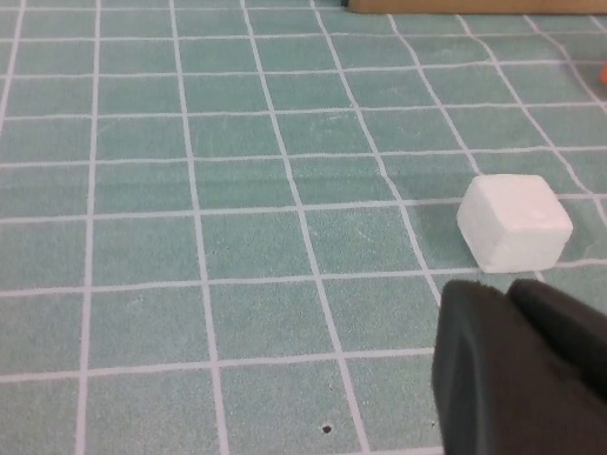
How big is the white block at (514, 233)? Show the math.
True size ~ 4.3 cm
Endpoints: (514, 174), (514, 272)
Size in pixels = 272 - 174 = 98 px
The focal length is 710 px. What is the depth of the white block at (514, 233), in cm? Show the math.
Depth = focal length * true size / size in pixels = 710 * 4.3 / 98 = 31.2 cm
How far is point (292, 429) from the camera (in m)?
0.249
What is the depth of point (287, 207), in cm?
33.0
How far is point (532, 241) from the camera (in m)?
0.294
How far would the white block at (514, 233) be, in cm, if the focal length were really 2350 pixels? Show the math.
Depth = focal length * true size / size in pixels = 2350 * 4.3 / 98 = 103.1 cm
